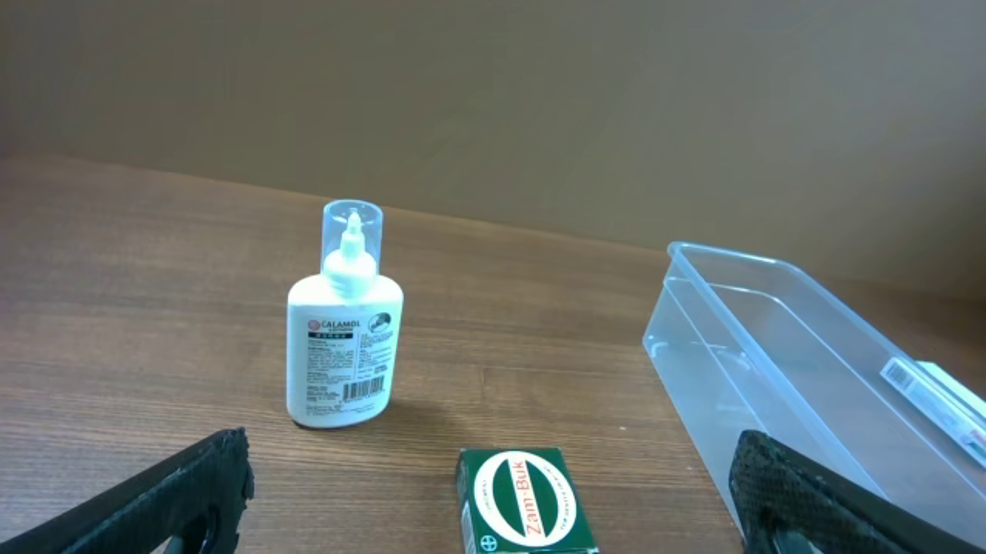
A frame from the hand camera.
fingertips to the container near (x=744, y=382) along approach axis: 187 mm
fingertips to the green Zam-Buk box near (x=518, y=499) along approach axis: 114 mm
fingertips to the bottle near (x=344, y=300) along approach axis: 159 mm
gripper lateral delta to the container near (x=744, y=382): right 162 mm
claw alignment to the green Zam-Buk box near (x=518, y=499): right 14 mm, down 148 mm
the bottle near (x=344, y=300) lateral displacement: left 78 mm
